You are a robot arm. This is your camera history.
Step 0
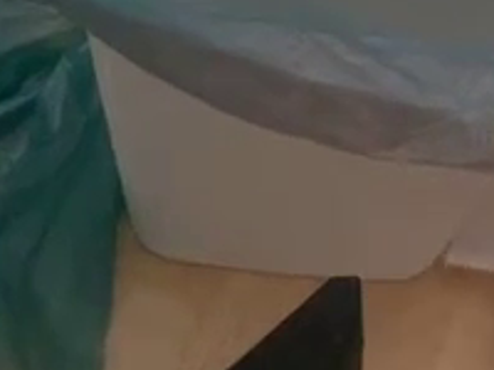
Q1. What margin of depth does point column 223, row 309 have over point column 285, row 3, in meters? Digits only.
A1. 0.208

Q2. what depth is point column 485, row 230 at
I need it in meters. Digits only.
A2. 0.478

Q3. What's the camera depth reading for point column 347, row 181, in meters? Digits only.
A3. 0.361

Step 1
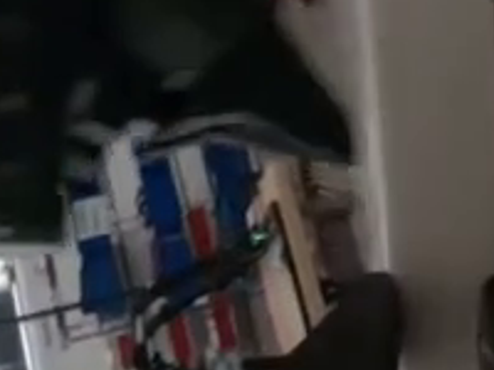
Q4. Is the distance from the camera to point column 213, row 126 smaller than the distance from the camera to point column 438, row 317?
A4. no

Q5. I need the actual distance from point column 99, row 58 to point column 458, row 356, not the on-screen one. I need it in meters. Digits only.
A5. 0.163

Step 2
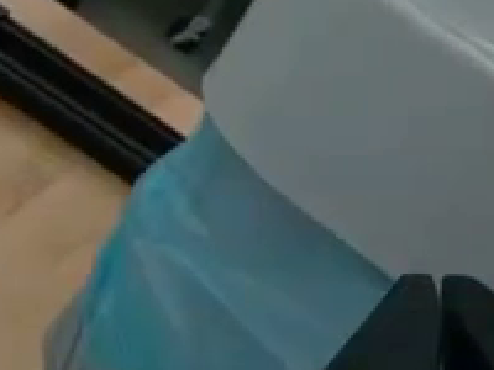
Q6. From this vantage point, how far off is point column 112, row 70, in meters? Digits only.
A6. 0.727

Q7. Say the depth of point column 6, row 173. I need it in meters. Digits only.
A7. 0.555

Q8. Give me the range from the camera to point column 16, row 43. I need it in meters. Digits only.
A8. 0.651

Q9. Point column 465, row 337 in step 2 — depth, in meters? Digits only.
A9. 0.085

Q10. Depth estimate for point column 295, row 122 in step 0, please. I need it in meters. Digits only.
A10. 0.274

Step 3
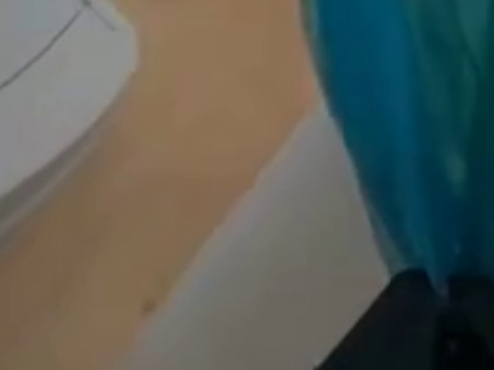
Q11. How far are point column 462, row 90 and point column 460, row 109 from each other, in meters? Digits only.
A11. 0.003

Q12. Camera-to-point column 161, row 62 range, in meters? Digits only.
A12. 0.378

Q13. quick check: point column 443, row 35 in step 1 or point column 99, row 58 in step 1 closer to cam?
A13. point column 443, row 35 in step 1

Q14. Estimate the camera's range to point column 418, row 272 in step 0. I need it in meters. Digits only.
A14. 0.451

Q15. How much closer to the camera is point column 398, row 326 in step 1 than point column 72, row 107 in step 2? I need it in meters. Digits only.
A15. 0.533

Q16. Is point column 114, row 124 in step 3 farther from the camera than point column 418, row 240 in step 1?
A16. yes

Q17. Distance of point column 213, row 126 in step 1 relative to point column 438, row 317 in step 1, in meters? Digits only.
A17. 0.167

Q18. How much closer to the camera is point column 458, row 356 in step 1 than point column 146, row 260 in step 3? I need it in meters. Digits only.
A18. 0.204

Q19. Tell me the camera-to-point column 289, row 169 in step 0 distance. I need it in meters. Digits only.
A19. 0.357

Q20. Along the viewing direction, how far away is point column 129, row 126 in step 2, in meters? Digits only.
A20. 0.644

